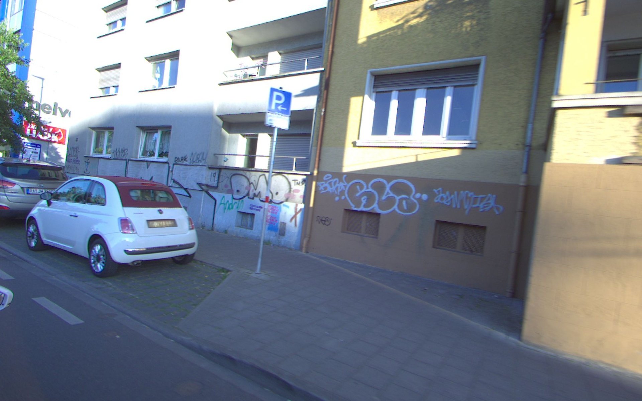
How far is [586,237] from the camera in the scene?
3.83 metres

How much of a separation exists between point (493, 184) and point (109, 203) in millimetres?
6913

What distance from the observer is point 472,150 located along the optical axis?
689 cm

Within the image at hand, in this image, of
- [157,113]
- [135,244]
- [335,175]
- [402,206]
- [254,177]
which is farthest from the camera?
[157,113]

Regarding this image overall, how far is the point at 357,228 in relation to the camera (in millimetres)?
8382

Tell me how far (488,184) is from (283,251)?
5.03m

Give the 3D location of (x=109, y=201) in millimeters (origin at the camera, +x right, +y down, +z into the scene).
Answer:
(-3345, -124, 5184)

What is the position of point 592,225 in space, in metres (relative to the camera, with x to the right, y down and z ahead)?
(3.11, 0.17, 3.81)

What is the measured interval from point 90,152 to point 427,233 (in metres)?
16.4

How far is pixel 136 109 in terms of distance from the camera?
44.8ft

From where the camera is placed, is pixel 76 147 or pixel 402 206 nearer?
pixel 402 206

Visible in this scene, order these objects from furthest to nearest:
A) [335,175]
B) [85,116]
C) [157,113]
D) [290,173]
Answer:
[85,116] → [157,113] → [290,173] → [335,175]

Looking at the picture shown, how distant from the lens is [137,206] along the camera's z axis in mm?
5292

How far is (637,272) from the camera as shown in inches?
141

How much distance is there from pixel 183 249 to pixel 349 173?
14.4 ft

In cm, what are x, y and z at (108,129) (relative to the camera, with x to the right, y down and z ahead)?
(-983, -354, 1517)

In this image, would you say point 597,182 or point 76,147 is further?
point 76,147

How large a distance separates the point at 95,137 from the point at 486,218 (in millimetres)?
17676

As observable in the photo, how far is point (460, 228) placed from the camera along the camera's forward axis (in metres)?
7.09

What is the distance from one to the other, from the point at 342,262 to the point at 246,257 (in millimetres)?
2300

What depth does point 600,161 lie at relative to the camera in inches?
152

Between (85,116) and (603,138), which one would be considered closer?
(603,138)

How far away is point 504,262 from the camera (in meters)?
6.45
